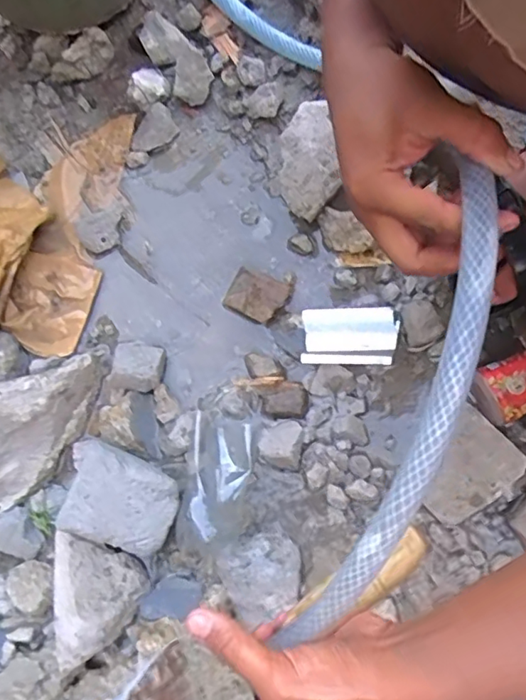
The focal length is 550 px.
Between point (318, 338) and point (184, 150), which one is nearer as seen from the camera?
point (318, 338)

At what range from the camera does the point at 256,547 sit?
0.535 m

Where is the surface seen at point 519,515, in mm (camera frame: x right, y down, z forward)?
(238, 154, 512)

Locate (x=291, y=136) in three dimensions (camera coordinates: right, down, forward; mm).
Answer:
(29, -217, 561)

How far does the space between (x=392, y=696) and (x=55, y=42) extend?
688mm

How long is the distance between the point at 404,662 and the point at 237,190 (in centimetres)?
47.0

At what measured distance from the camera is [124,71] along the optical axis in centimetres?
62.6

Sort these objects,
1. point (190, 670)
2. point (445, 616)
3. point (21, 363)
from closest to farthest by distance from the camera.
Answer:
point (445, 616) < point (190, 670) < point (21, 363)

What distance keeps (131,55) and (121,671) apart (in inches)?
25.81

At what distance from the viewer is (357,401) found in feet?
1.813

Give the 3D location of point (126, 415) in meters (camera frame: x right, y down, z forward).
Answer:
(-0.138, 0.066, 0.557)

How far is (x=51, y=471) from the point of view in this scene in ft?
1.865

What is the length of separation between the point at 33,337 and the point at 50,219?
0.132 m

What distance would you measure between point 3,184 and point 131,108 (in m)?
0.167

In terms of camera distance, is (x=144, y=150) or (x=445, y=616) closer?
(x=445, y=616)

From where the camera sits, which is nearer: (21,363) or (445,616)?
(445,616)

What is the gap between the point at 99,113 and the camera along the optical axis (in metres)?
0.616

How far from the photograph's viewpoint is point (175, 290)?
0.591 metres

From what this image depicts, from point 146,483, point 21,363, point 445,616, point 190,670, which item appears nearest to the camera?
point 445,616

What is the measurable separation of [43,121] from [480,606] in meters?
0.635

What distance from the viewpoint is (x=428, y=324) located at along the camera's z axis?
55.2cm

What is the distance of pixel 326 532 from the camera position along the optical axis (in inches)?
21.16

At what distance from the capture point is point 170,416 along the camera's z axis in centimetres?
57.1
